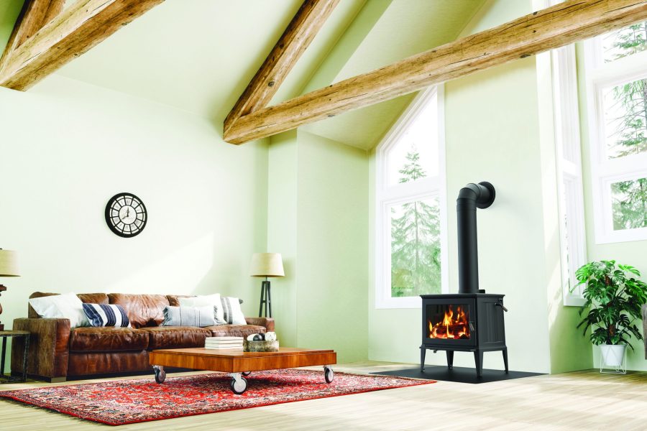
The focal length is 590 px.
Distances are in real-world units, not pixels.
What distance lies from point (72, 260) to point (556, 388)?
15.1 ft

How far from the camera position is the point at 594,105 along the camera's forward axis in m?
6.63

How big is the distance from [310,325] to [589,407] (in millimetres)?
3923

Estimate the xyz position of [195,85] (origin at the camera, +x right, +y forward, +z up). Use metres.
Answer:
(-1.49, 6.81, 1.50)

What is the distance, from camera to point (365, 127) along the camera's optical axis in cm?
762

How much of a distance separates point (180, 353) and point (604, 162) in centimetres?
492

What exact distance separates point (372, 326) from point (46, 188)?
4.15 m

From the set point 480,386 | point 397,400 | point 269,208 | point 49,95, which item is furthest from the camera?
point 269,208

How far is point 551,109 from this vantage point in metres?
6.25

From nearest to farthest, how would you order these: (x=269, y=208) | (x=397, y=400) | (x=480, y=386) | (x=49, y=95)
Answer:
1. (x=397, y=400)
2. (x=480, y=386)
3. (x=49, y=95)
4. (x=269, y=208)

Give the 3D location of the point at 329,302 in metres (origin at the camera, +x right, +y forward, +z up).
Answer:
(0.08, 7.32, -1.08)

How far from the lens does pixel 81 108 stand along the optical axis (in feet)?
20.1

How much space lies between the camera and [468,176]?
659cm

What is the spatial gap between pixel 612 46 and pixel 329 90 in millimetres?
3202

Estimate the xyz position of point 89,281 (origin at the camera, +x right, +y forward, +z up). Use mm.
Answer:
(-2378, 5977, -668)

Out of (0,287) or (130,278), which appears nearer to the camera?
(0,287)

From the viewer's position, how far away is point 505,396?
4094mm

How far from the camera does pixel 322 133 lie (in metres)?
7.50

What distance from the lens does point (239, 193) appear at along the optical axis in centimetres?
745

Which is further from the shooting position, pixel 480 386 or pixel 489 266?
pixel 489 266

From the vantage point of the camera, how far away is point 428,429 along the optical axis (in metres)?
2.87

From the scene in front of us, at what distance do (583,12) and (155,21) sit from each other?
399 cm

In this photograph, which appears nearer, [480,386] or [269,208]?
[480,386]
